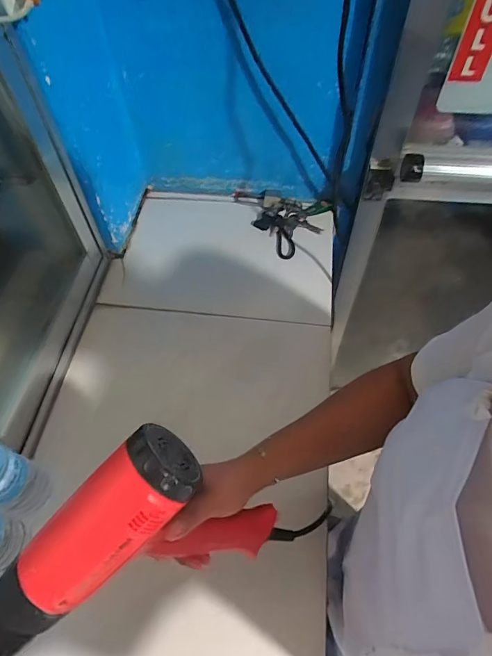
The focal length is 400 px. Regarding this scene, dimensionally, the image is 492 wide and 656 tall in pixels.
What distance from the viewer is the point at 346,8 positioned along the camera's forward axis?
45.9 centimetres

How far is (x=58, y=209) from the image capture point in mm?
625

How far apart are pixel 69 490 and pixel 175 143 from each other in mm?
637

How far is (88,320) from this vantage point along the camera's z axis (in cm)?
69.4

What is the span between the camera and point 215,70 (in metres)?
0.662

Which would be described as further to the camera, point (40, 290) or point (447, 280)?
point (447, 280)

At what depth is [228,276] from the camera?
765mm

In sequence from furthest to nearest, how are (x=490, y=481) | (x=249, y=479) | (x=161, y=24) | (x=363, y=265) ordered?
1. (x=363, y=265)
2. (x=161, y=24)
3. (x=249, y=479)
4. (x=490, y=481)

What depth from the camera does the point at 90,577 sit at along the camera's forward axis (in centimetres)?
31.2

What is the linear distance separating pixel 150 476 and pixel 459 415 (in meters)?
0.221

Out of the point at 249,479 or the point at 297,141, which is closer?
the point at 249,479

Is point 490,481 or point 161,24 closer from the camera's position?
point 490,481

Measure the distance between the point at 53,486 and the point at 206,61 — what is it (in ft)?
2.231

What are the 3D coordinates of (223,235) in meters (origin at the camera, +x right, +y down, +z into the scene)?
(-0.046, -0.186, 0.818)

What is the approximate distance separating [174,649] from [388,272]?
1.686m

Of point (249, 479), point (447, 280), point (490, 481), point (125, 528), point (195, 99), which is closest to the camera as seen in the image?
point (490, 481)

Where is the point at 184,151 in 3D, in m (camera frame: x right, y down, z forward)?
(-0.122, -0.350, 0.799)

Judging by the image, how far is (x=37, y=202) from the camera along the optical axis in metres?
0.637

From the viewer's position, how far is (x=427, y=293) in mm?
1960

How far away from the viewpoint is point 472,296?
2001mm

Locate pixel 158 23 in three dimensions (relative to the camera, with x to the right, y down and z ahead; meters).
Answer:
(-0.132, -0.456, 0.606)

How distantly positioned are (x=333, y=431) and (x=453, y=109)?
1.776 ft

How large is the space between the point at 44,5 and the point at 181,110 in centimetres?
25.6
